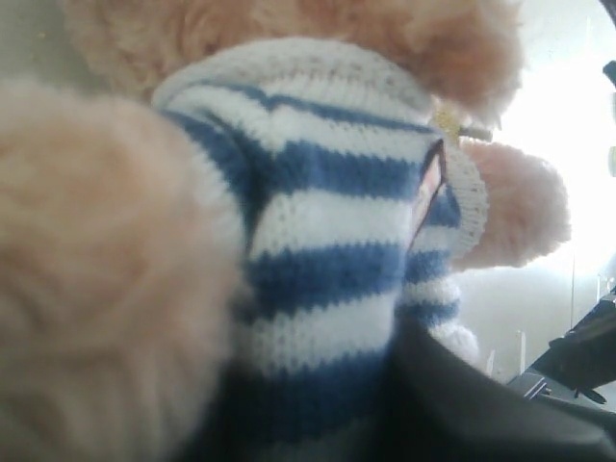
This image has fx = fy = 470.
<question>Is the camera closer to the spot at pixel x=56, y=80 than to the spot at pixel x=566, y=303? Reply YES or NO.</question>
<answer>YES.</answer>
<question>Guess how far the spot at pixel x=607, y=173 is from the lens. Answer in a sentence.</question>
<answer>From the lens, the spot at pixel x=607, y=173 is about 1.114 m away.</answer>
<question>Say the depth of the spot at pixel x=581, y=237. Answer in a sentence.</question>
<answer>The depth at the spot at pixel x=581, y=237 is 0.886 m.</answer>
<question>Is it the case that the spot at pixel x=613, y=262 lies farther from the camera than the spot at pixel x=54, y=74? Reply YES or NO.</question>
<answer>YES.</answer>
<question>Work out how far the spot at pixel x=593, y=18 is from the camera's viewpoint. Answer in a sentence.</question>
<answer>The distance from the camera to the spot at pixel x=593, y=18 comes out to 0.969 m.</answer>
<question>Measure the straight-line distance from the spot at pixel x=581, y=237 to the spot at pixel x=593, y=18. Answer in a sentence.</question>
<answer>Taking depth into account, the spot at pixel x=581, y=237 and the spot at pixel x=593, y=18 are 0.452 m apart.</answer>
